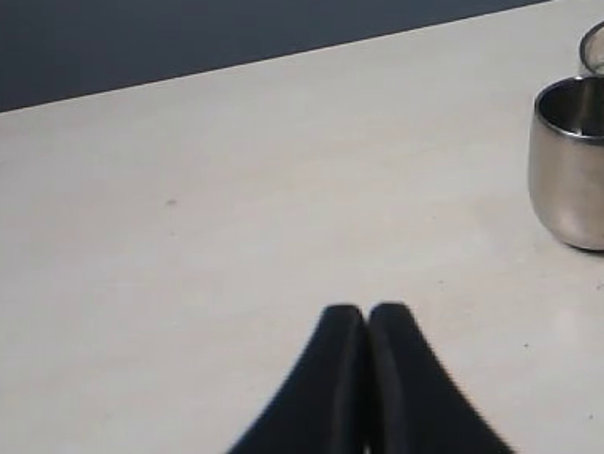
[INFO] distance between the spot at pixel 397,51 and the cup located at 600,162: 0.338 m
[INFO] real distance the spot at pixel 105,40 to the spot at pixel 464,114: 0.524 m
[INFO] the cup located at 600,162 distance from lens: 0.390 m
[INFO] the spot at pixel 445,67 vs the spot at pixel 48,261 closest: The spot at pixel 48,261
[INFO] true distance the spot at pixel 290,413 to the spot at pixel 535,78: 0.576 m
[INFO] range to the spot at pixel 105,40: 0.938 m
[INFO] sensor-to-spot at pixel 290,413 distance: 0.087 m
